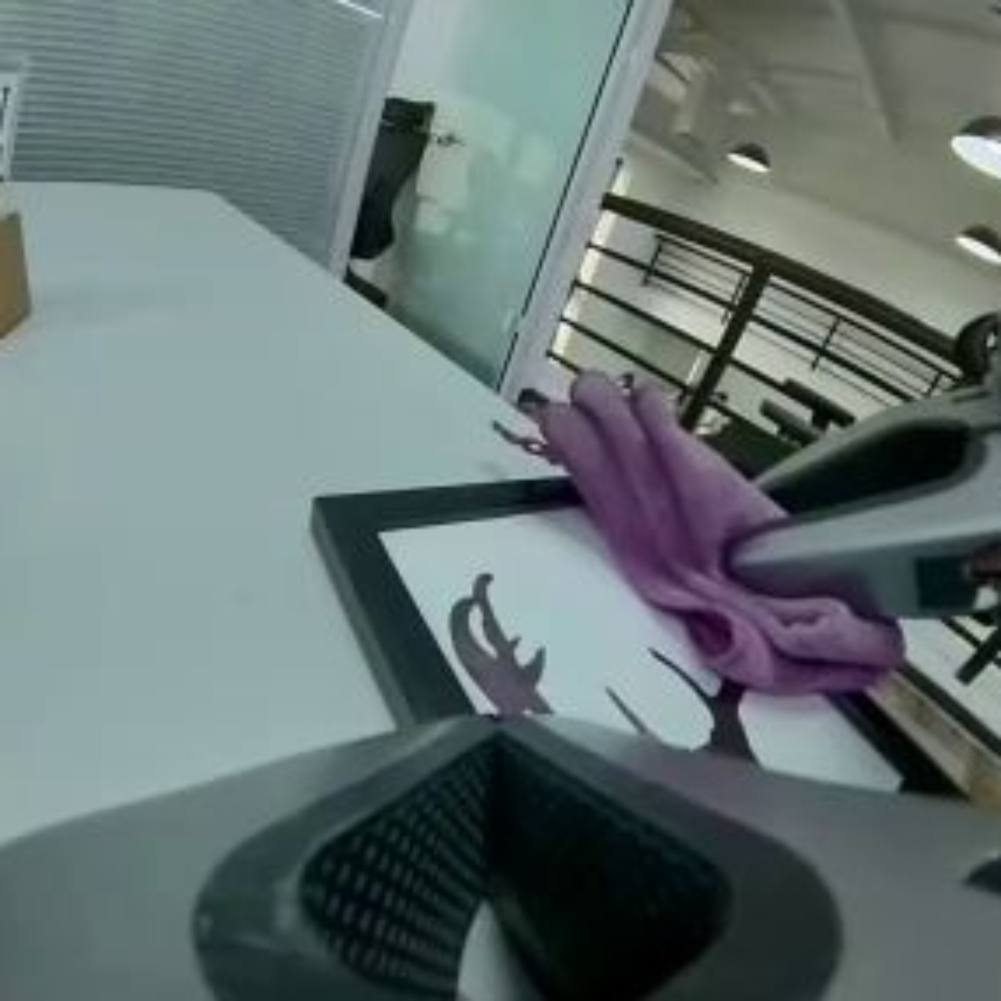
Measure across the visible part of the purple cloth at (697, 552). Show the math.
Actual size ≈ 5.4 cm
Endpoints: (651, 599), (760, 490)
Size in pixels = √((760 − 651)² + (599 − 490)²) = 154 px
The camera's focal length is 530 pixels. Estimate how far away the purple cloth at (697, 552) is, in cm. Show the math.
Depth = focal length × actual size / size in pixels = 530 × 5.4 / 154 = 18.6 cm
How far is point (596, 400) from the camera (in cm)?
18.8
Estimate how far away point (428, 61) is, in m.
2.256
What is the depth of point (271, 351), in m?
0.287
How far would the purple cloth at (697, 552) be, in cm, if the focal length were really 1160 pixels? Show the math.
Depth = focal length × actual size / size in pixels = 1160 × 5.4 / 154 = 40.7 cm
